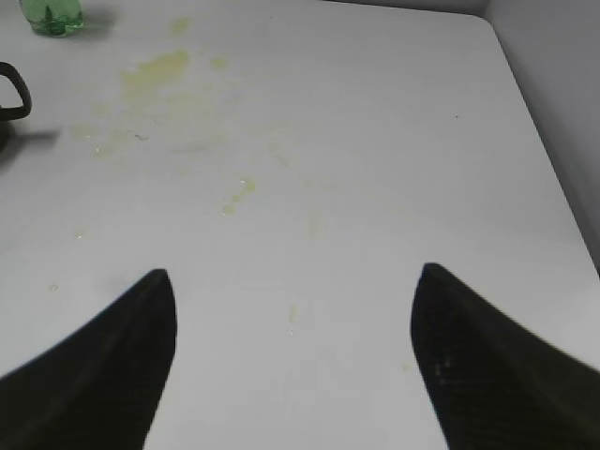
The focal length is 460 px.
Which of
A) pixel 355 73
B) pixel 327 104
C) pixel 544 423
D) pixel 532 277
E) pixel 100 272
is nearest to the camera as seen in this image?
pixel 544 423

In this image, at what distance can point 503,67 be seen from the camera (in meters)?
0.551

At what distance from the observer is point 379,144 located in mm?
454

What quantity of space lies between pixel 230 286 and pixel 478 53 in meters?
0.429

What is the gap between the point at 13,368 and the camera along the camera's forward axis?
0.295 m

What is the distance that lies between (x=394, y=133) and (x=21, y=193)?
0.340m

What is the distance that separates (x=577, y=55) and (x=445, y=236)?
241 mm

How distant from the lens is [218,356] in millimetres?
312

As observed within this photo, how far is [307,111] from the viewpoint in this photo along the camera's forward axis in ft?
1.561

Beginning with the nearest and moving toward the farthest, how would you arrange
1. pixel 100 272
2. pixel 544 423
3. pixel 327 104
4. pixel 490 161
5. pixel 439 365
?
pixel 544 423 → pixel 439 365 → pixel 100 272 → pixel 490 161 → pixel 327 104

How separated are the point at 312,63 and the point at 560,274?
333 mm

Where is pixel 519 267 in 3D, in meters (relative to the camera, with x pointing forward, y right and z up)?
(0.377, 0.177, -0.049)

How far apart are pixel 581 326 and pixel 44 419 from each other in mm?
383

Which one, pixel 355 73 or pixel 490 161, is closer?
pixel 490 161

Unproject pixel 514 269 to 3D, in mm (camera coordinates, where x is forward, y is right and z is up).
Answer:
(375, 172, -50)

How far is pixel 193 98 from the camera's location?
473 millimetres

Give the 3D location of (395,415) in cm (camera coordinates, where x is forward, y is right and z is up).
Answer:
(29.9, 6.0, -13.4)

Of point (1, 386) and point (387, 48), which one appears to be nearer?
point (1, 386)

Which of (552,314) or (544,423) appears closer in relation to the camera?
(544,423)

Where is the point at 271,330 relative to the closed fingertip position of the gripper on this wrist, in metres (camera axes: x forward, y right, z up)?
(0.205, -0.020, -0.061)

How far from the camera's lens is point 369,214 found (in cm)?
39.8

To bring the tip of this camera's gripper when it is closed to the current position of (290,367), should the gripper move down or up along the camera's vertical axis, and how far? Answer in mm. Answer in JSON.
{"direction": "down", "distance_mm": 83}

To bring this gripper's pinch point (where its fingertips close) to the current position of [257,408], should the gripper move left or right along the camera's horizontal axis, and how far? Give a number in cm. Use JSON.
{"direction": "left", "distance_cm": 2.7}

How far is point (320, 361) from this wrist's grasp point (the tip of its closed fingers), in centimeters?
21.1

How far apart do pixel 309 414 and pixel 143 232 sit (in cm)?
18.7

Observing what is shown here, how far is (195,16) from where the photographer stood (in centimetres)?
57.3

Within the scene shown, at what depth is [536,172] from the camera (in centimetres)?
44.6
